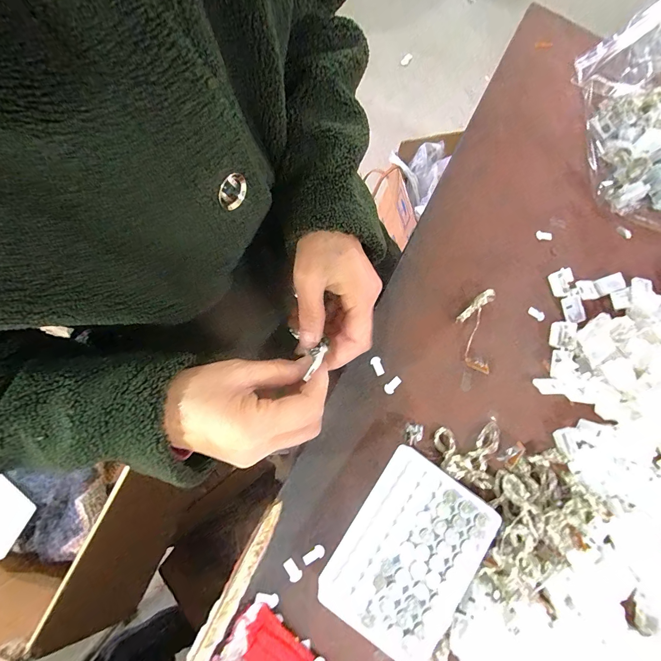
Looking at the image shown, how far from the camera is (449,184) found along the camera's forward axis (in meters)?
0.37

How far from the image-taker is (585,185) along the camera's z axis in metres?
0.38

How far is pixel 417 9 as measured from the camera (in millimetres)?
1481

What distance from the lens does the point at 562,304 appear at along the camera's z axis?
13.75 inches

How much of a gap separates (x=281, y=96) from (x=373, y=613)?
0.39 m

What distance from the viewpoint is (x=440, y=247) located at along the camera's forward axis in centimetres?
35.5

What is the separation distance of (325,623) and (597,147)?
541 mm

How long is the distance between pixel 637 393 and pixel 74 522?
771 millimetres

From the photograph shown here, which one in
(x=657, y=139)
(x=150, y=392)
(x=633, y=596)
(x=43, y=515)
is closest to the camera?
(x=150, y=392)

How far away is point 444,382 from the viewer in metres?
0.33

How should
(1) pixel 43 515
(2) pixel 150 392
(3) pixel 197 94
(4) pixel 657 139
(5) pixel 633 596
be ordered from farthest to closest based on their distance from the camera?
(1) pixel 43 515 → (4) pixel 657 139 → (5) pixel 633 596 → (2) pixel 150 392 → (3) pixel 197 94

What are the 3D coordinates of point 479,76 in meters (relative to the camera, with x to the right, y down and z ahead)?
(0.583, -0.991, 1.329)

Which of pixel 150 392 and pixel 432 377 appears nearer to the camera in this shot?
pixel 150 392

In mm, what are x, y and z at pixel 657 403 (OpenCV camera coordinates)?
(297, 66, 309)

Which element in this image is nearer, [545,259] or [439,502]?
[439,502]

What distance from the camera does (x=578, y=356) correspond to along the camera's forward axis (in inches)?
13.03

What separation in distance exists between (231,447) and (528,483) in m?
0.26

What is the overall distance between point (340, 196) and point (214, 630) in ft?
1.14

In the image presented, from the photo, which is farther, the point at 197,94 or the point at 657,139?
the point at 657,139

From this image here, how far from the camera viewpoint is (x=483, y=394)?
1.080 ft

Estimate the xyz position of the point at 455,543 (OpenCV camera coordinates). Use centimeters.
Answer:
(10.1, 17.1, 27.3)

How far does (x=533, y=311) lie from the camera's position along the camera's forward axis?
1.150ft

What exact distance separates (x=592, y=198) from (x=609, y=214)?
0.03 metres
